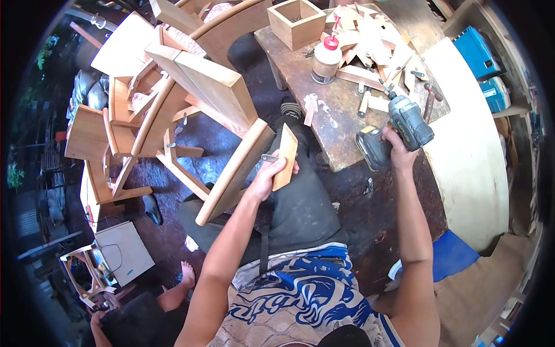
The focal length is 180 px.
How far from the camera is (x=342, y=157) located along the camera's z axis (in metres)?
0.50

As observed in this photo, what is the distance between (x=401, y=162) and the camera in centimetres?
29.6

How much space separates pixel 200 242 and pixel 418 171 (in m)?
1.34

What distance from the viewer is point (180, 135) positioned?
114.9 centimetres

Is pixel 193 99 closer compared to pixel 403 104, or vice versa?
pixel 403 104

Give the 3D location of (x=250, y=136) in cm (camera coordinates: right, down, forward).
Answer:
(-7.8, -12.4, 47.2)

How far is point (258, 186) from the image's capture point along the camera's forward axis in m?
0.39

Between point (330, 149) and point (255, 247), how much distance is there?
15.36 inches

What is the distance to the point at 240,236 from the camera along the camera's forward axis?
38.5 cm

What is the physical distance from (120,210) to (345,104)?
2.20 metres

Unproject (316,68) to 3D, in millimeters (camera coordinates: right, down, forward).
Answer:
(104, -315, 411)

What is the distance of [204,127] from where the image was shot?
1090mm

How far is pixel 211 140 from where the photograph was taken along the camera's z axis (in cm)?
110.5

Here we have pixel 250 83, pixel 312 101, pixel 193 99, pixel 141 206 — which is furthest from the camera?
pixel 141 206

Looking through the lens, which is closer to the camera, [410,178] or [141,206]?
[410,178]

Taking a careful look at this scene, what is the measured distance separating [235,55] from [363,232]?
1570 millimetres

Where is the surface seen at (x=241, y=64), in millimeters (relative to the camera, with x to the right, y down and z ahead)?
(-273, -837, 1046)

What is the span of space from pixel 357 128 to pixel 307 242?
1.205 feet

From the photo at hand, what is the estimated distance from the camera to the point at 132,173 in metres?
1.30

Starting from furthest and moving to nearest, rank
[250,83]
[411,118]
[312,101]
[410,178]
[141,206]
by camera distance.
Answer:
[141,206], [250,83], [312,101], [410,178], [411,118]

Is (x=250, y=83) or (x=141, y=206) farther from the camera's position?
(x=141, y=206)

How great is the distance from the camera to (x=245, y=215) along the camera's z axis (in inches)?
15.64

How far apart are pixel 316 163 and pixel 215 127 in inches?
27.03
